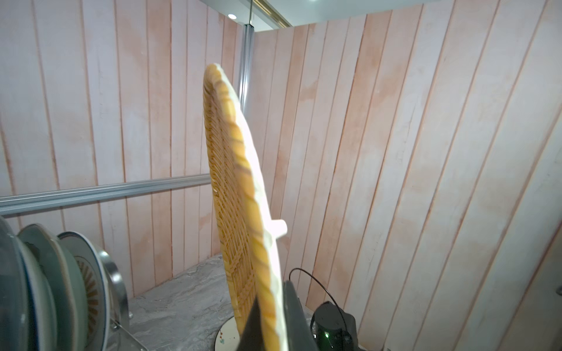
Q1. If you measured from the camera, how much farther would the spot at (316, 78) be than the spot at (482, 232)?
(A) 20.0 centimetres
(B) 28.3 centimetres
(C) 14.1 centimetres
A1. A

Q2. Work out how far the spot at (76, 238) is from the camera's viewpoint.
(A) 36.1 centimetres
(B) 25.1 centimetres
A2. B

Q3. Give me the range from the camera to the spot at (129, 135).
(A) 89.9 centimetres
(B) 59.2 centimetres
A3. B

